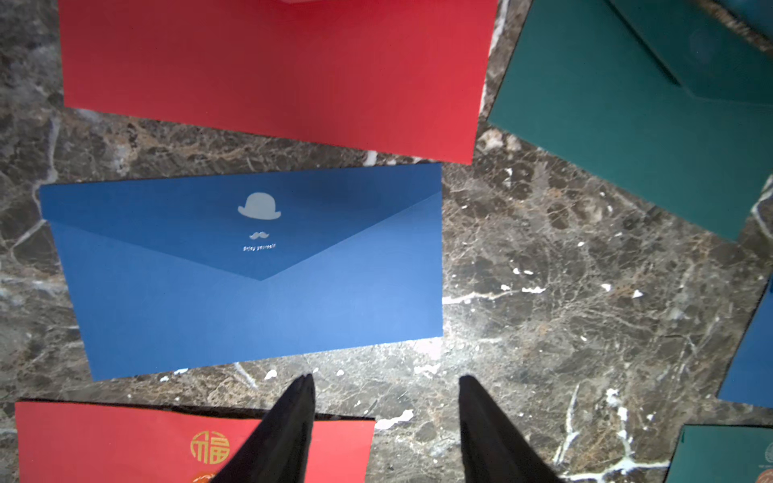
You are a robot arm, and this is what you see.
Q: State the lateral offset of the green envelope located at (637, 89) with respect to the gripper tips. A rough figure will do. Say it as you would aloud.
A: right: seventeen centimetres
Q: Find the left/right offset of the blue envelope located at (240, 267) relative to the tips of the gripper. A rough figure will do. Say it as you would aloud.
A: left: eight centimetres
Q: How far are the pincers' tips from the red envelope located at (366, 74)? A rough figure will do. Say it as you would aloud.
A: fifteen centimetres
